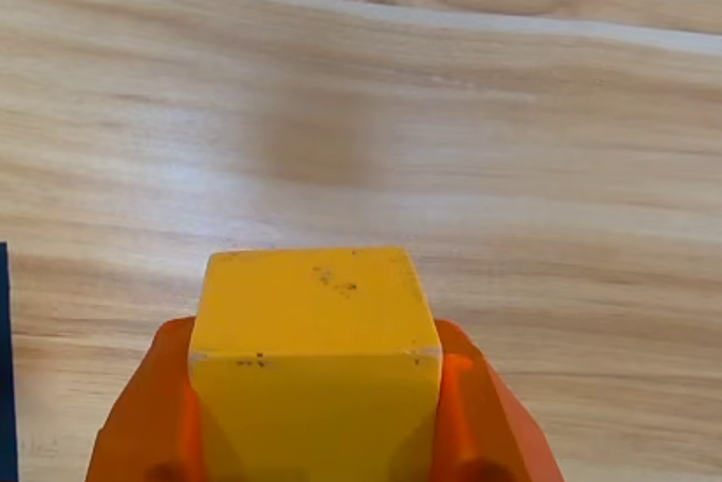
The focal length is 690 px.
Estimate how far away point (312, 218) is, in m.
0.230
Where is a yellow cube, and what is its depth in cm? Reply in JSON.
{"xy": [314, 351], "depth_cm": 11.1}
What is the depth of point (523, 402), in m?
0.256
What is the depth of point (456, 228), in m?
0.230
